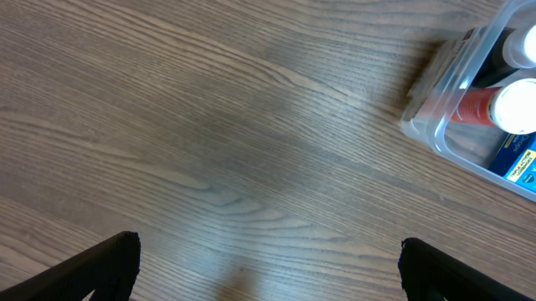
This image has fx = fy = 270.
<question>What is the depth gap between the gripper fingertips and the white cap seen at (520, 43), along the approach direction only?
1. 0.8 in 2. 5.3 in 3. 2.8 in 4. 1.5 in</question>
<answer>2</answer>
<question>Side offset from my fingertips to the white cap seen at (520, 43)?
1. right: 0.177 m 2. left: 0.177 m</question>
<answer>1</answer>
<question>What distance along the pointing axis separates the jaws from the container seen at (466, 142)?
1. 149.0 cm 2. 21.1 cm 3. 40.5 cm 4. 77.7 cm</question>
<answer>2</answer>
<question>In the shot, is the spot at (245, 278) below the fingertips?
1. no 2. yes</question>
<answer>2</answer>
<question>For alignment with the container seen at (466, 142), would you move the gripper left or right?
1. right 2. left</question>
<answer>1</answer>
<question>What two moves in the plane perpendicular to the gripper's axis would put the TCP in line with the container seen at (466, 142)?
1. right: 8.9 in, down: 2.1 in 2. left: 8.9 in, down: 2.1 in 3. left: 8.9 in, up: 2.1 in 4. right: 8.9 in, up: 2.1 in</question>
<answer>1</answer>
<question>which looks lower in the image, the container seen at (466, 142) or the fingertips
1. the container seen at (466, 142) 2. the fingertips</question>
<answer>2</answer>
